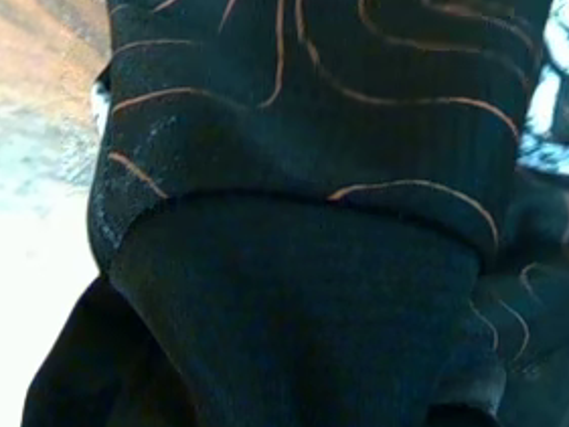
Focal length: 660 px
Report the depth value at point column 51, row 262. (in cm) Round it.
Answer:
Roughly 17cm from the viewpoint.
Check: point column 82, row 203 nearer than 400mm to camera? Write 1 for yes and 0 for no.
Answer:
1
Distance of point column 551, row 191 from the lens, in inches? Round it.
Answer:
It's about 7in away.
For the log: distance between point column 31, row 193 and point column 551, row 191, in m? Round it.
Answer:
They're about 0.14m apart.
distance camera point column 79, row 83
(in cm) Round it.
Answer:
Point column 79, row 83 sits about 17cm away.
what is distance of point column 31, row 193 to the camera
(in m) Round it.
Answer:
Close to 0.17m.
